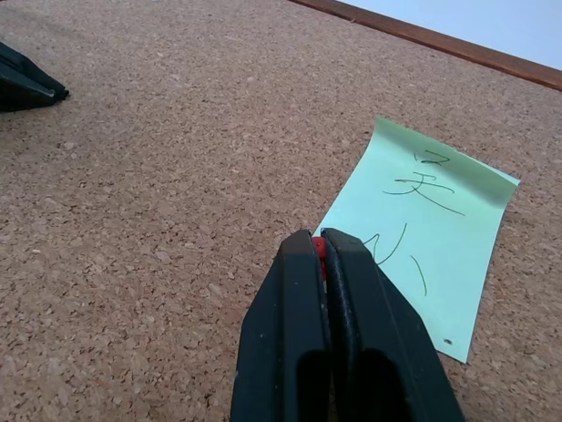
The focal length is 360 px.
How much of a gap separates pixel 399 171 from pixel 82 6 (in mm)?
228

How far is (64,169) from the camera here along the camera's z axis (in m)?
0.130

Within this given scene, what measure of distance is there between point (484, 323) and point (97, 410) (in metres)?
0.101

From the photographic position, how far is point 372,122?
0.157 m

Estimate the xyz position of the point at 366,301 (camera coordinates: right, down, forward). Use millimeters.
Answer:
(16, 17, 68)

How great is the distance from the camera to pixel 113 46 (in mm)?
192

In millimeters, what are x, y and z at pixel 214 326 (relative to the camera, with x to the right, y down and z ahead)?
(-18, 31, 95)

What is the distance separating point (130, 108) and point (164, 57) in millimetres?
46

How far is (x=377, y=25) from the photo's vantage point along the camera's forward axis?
223 mm

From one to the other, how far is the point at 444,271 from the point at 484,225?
0.027 m

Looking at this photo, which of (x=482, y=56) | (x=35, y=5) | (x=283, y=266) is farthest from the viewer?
(x=35, y=5)

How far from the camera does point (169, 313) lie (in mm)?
97

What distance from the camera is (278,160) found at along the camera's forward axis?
0.138 meters

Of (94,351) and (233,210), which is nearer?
(94,351)

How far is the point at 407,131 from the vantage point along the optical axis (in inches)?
5.80

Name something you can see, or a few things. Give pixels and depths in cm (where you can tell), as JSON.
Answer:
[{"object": "red pushpin", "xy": [317, 249]}, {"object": "green note", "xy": [424, 232], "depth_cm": 11.7}]

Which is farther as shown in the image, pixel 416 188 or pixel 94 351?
pixel 416 188

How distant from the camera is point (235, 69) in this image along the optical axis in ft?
0.597
